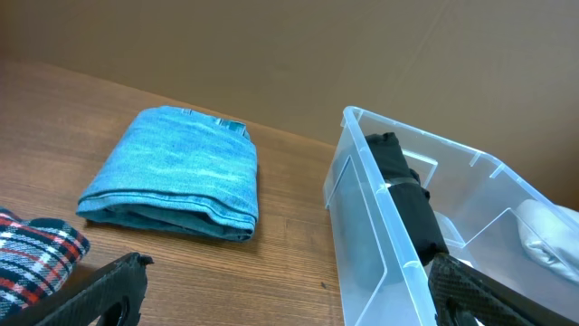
**Question:** side-to-side offset of the black cloth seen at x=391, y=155 from fingertips
[mm] Format: JSON Positive means right.
**Answer:** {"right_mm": 124}

**Question:** How far must you still advance to be level with the black cloth? [mm] Format: JSON
**Answer:** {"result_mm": 259}

